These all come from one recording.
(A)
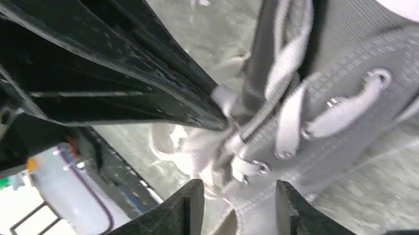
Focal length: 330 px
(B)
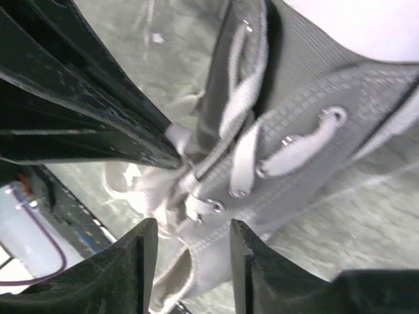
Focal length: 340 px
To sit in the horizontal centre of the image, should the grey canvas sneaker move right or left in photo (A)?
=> left
